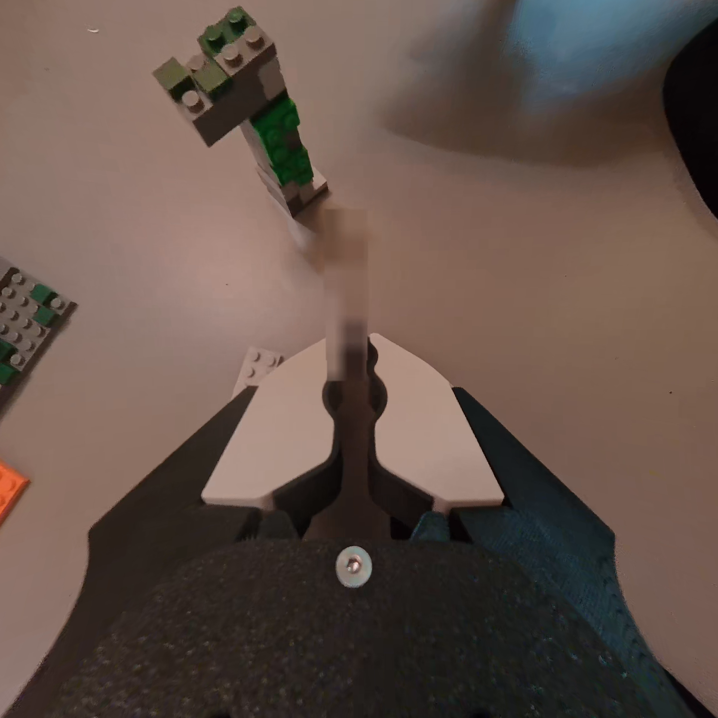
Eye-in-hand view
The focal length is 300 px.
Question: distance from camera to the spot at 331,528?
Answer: 13.9 cm

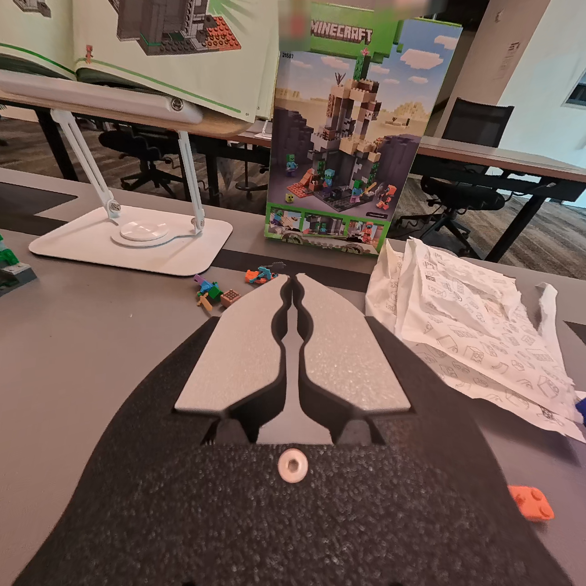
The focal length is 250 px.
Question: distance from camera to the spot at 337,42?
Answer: 26.8 cm

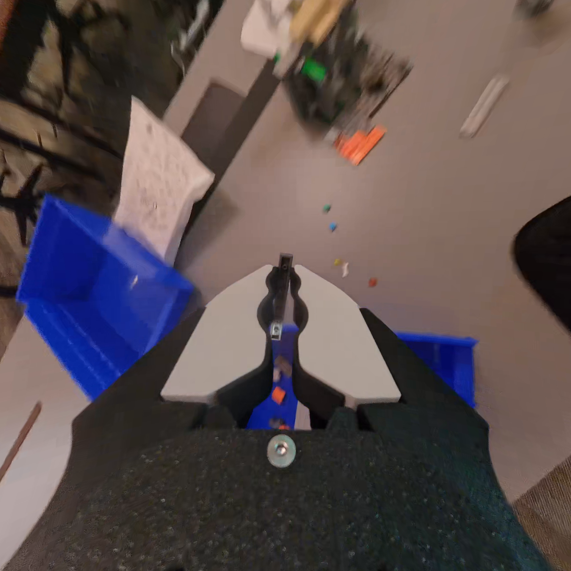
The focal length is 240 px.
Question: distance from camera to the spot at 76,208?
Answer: 42.9 cm

